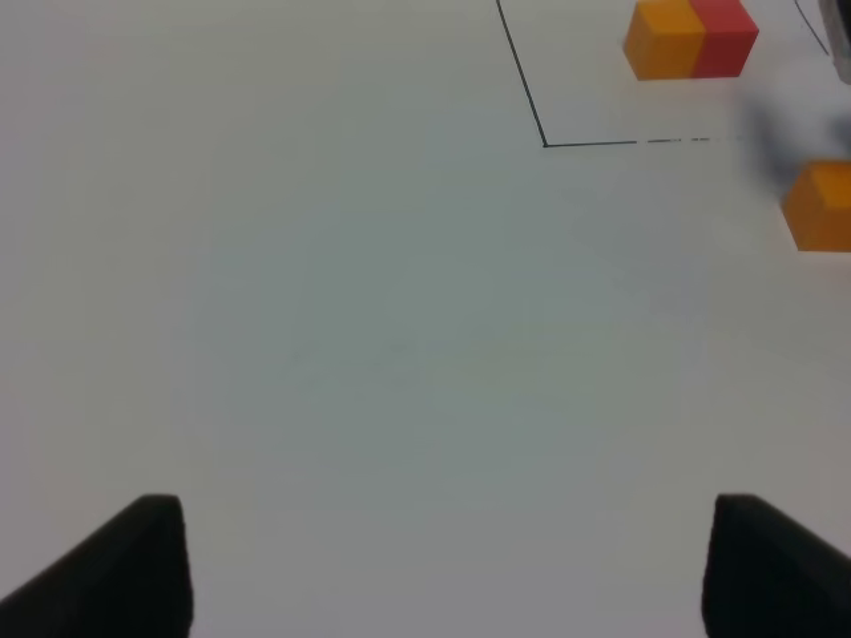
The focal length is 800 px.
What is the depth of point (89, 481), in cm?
34.4
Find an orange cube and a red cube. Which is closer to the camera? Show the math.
Orange cube: pixel (817, 205), depth ≈ 46.3 cm
Red cube: pixel (731, 29), depth ≈ 55.7 cm
Compare the depths: 46.3 < 55.7
Answer: orange cube
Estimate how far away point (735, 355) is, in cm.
41.8
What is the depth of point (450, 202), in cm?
47.8
